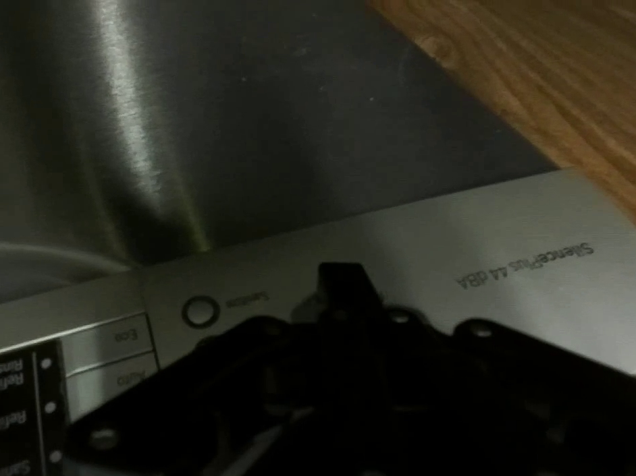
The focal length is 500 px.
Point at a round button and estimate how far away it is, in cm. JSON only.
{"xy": [200, 314], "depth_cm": 17.5}
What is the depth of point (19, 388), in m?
0.16
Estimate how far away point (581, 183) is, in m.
0.22
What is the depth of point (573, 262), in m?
0.20
